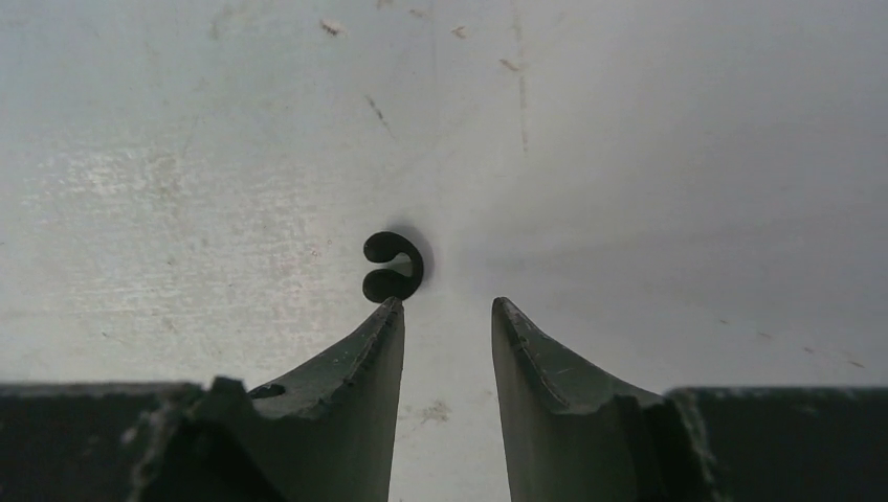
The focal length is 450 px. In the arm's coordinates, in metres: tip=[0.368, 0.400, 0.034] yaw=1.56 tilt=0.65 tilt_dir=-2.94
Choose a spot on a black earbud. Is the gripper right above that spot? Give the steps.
Black earbud: at (386, 282)
Spot straight below the gripper: (456, 283)
Error right in the image ≈ -0.026 m
Error up in the image ≈ 0.001 m
Image right, in the arm's axes = (cos(yaw), sin(yaw)) = (cos(1.56), sin(1.56)) = (0.011, 1.000)
Image up, in the arm's axes = (-sin(yaw), cos(yaw)) = (-1.000, 0.011)
Move = error right × image right + error up × image up = -0.026 × (0.011, 1.000) + 0.001 × (-1.000, 0.011) = (-0.001, -0.026) m
Target = tip + move = (0.368, 0.400) + (-0.001, -0.026) = (0.367, 0.374) m
Length of the move = √((-0.001)² + (-0.026)²) = 0.026 m
Lined up (within 0.02 m)? 0.026 ≥ 0.02, so no
